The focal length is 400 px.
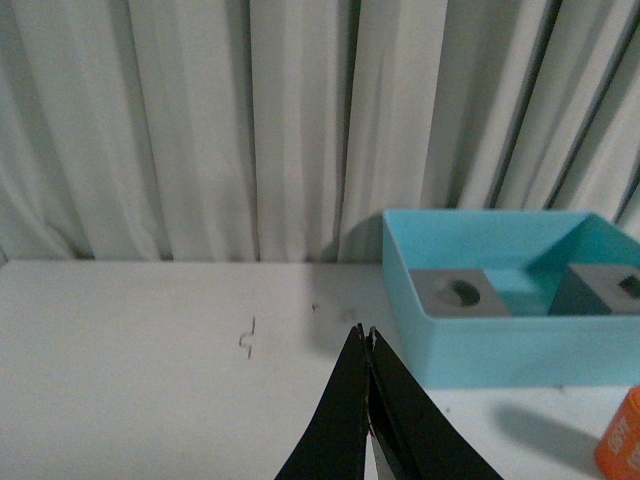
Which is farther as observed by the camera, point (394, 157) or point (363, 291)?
point (363, 291)

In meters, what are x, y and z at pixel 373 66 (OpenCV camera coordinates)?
(0.062, -0.206, 0.456)

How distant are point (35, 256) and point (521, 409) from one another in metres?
0.702

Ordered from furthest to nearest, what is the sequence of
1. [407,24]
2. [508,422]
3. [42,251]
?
1. [42,251]
2. [407,24]
3. [508,422]

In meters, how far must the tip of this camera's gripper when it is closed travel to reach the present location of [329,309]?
0.438

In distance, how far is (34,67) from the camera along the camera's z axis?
0.459 meters

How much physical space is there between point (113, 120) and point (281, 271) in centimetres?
30.3

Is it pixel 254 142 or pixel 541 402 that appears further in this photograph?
pixel 254 142

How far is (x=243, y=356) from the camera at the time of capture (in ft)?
1.520

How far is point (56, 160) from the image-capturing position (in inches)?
21.10

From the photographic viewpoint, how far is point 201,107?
0.490 metres

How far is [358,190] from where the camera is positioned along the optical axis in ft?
1.804

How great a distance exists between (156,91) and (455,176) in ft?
1.334

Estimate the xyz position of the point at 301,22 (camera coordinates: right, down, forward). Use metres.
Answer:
(-0.020, -0.247, 0.439)

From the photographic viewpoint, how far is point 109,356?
461mm

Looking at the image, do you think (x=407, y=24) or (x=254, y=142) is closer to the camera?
(x=407, y=24)

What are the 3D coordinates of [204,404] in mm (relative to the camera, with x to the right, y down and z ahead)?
(-118, 162, 406)

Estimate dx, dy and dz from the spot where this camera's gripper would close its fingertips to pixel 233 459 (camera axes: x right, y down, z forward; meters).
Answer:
(-0.086, 0.171, 0.255)

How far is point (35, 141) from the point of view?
52.3 cm

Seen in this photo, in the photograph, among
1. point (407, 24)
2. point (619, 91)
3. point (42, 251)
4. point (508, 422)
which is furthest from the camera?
point (42, 251)

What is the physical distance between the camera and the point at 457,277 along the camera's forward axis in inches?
17.75

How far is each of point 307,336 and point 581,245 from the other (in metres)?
0.429

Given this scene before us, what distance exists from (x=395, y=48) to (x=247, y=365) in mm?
394

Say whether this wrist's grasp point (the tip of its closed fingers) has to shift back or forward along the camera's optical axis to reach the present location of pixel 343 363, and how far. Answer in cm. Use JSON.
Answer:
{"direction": "back", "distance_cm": 1.8}

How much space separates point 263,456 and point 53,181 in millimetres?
470

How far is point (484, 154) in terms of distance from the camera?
52.6 cm

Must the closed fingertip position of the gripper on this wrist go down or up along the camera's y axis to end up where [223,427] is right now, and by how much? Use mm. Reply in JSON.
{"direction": "down", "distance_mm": 154}
